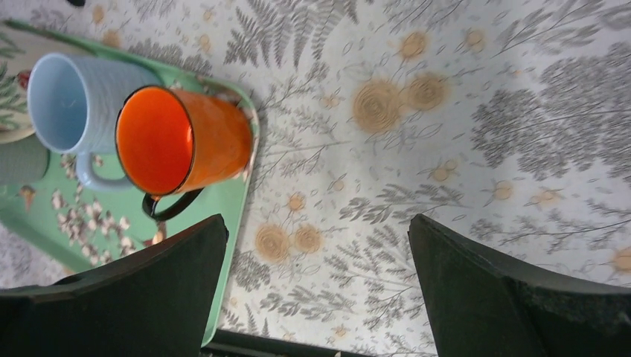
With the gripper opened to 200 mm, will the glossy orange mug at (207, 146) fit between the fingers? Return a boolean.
true
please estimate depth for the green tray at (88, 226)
439 mm
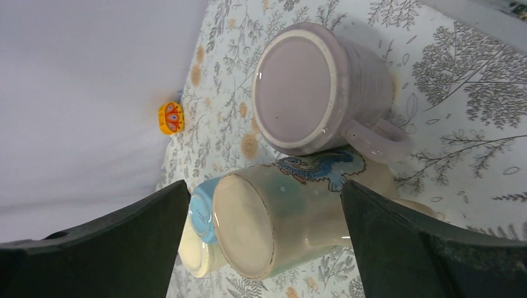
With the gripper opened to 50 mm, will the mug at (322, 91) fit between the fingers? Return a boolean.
false
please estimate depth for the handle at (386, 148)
181 mm
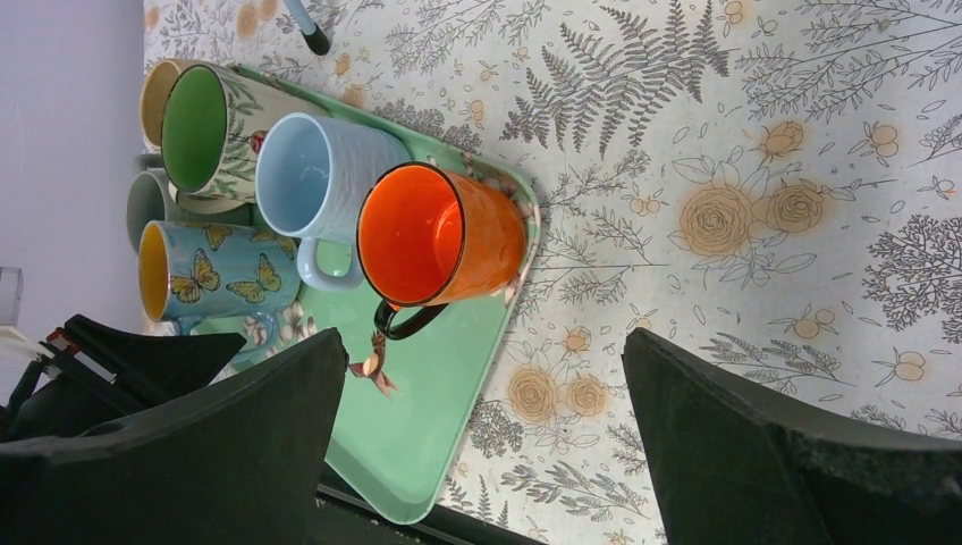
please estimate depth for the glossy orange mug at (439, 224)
378 mm
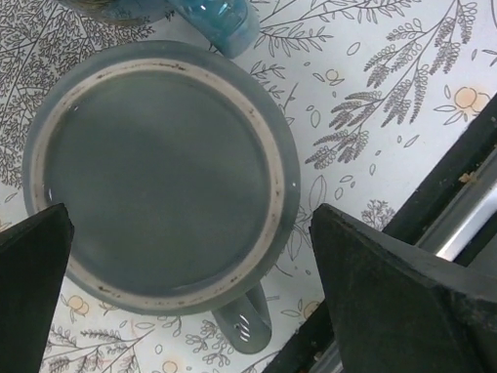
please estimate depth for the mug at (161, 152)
147 mm
